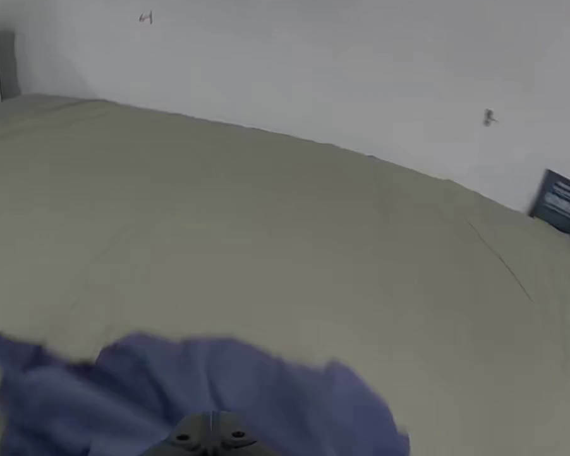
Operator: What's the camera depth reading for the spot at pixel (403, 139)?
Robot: 91.0 cm
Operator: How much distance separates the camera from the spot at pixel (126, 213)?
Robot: 44.7 cm
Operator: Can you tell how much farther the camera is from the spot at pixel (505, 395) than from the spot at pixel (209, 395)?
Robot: 8.0 cm
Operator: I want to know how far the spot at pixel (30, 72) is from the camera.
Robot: 104.6 cm
